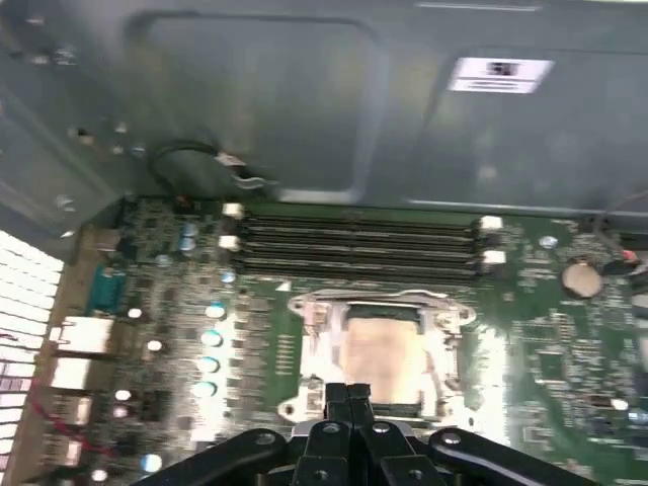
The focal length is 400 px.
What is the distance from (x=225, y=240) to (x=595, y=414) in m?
0.216

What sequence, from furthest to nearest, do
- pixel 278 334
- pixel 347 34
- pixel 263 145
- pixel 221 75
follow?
pixel 278 334 > pixel 263 145 > pixel 221 75 > pixel 347 34

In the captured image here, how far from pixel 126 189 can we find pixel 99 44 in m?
0.079

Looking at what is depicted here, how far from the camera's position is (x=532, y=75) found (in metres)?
0.143

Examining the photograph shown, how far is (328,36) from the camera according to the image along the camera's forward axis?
0.137 m

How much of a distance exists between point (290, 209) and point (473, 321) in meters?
0.125

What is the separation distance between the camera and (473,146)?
7.31 inches

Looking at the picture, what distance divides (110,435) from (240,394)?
6.8 centimetres

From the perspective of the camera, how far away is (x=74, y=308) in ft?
0.678

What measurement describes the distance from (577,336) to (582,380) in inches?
0.91

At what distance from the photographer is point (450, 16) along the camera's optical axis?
0.123 meters

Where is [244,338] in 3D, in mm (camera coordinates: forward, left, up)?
(221, 42, -50)

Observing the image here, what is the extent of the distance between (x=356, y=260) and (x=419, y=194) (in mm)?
53

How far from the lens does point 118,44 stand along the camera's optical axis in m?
0.143

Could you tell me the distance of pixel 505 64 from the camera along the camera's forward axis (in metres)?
0.139

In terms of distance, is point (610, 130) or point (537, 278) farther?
point (537, 278)

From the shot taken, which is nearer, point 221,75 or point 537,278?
point 221,75

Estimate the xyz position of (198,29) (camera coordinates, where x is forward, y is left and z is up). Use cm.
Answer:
(13.8, 4.2, 7.5)

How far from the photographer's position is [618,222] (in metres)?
0.244

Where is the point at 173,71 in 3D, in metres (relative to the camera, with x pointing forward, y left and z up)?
(0.157, 0.058, 0.069)

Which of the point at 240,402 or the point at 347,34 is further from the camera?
the point at 240,402

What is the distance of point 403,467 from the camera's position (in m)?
0.091

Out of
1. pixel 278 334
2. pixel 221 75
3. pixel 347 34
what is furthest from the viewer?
pixel 278 334
